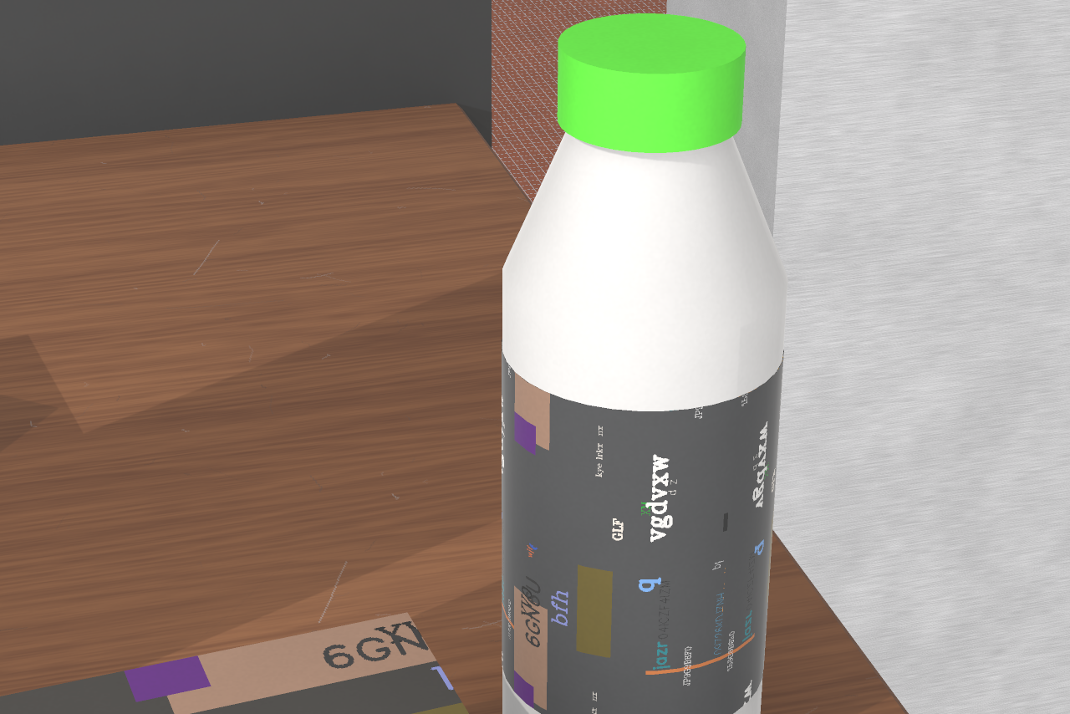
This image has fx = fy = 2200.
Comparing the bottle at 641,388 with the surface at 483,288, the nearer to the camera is the bottle at 641,388.
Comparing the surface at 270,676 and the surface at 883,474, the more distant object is the surface at 883,474.
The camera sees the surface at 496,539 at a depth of 0.471 metres.
